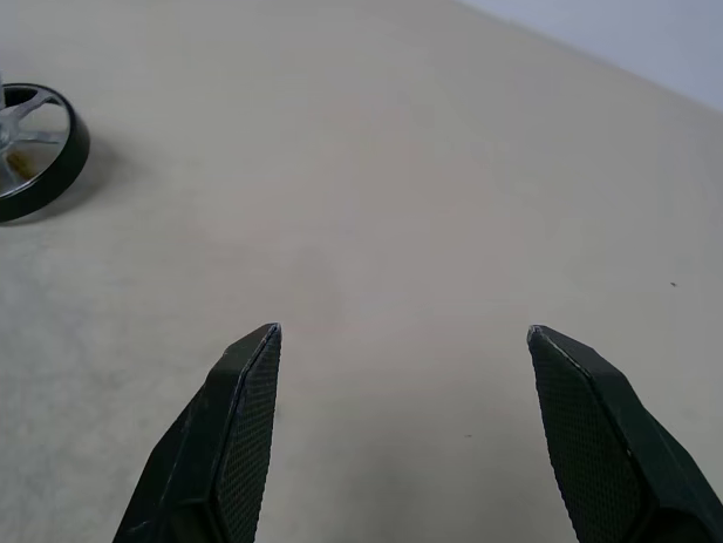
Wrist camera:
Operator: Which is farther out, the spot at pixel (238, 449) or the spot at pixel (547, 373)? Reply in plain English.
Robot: For the spot at pixel (238, 449) versus the spot at pixel (547, 373), the deeper object is the spot at pixel (547, 373).
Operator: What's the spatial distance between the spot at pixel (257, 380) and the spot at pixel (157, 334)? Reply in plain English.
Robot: A string stretched from the spot at pixel (257, 380) to the spot at pixel (157, 334) would measure 12.4cm.
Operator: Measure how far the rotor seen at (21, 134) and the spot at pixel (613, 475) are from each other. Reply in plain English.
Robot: The straight-line distance between the rotor seen at (21, 134) and the spot at pixel (613, 475) is 27.1cm.
